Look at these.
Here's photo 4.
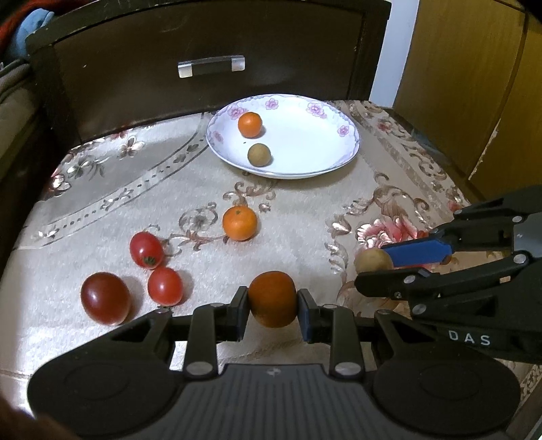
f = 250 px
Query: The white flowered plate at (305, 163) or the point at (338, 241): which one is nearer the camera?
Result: The point at (338, 241).
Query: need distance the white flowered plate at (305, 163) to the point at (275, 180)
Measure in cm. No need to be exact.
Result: Roughly 4 cm.
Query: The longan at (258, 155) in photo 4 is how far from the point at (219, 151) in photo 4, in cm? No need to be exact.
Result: Roughly 4 cm.
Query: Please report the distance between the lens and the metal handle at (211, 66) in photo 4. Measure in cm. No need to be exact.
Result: Roughly 27 cm.
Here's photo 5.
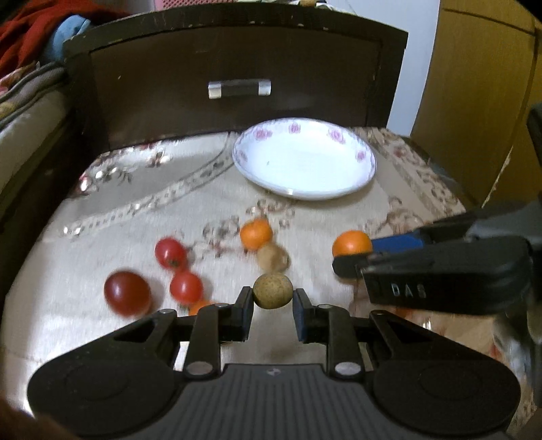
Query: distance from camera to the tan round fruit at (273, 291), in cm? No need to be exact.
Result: Roughly 14 cm.
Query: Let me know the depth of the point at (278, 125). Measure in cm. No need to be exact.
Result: Roughly 35 cm.
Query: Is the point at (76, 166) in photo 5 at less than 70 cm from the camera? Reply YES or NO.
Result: YES.
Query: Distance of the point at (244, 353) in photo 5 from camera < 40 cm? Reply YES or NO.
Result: YES.
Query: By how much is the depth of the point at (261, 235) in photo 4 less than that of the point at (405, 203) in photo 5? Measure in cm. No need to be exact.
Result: 6 cm.
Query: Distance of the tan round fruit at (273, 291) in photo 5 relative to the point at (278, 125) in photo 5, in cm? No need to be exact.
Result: Roughly 28 cm.
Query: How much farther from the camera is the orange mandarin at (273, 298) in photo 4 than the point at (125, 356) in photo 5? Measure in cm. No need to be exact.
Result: 7 cm.
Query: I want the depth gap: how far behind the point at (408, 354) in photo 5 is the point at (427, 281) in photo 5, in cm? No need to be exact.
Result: Roughly 4 cm.
